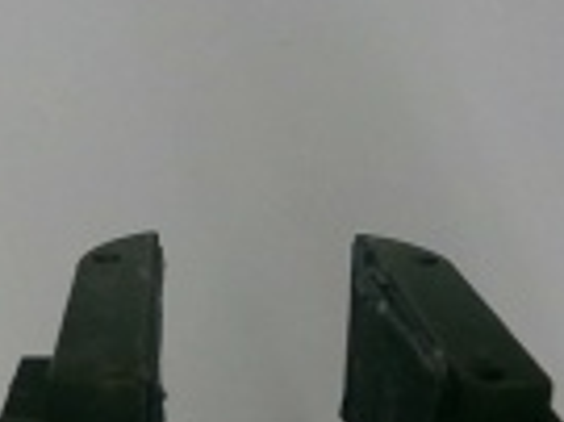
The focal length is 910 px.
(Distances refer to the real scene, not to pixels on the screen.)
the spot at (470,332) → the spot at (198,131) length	15 cm.
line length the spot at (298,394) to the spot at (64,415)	14 cm.
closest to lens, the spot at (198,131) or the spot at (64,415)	The spot at (64,415).
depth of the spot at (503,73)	25 cm.
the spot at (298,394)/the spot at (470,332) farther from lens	The spot at (298,394).
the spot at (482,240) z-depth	24 cm.
